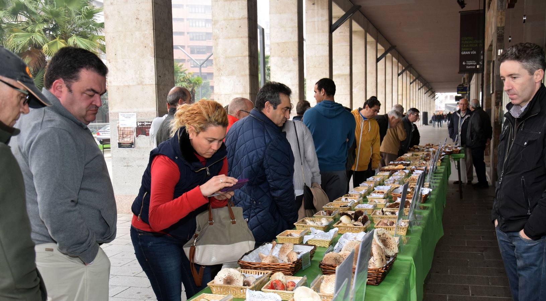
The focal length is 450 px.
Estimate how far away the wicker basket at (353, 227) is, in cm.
305.1
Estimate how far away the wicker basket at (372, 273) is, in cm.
218.2
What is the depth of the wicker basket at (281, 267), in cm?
222.3
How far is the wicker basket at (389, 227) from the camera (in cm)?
291.0
